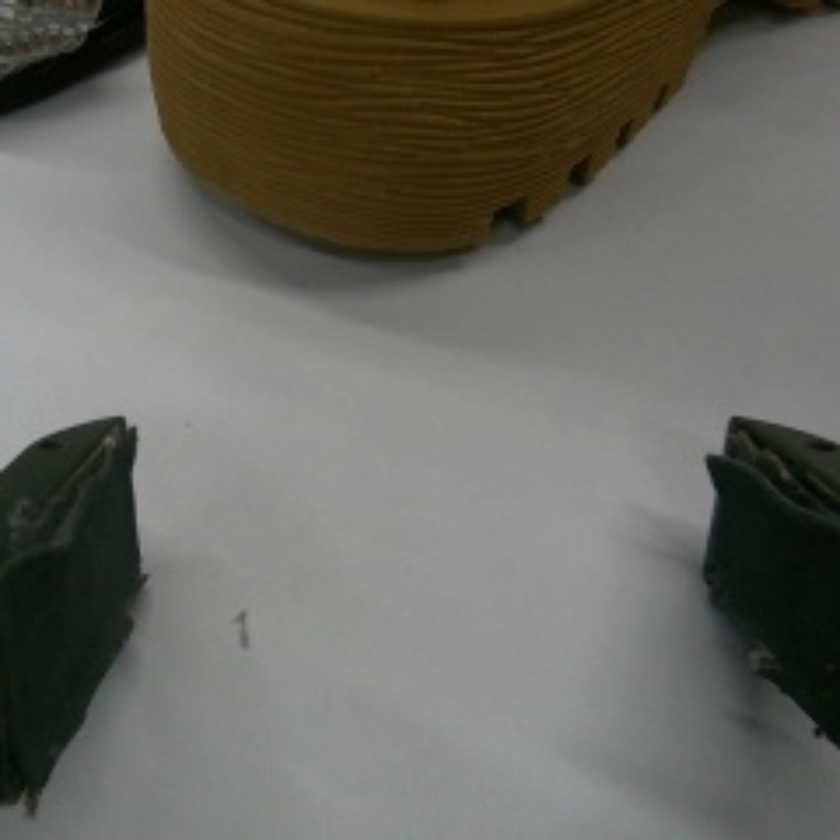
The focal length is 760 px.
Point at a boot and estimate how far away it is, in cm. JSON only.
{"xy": [421, 106], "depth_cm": 11.2}
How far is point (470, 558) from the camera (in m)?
0.106
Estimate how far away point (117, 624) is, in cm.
9.3
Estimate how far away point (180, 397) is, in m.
0.123
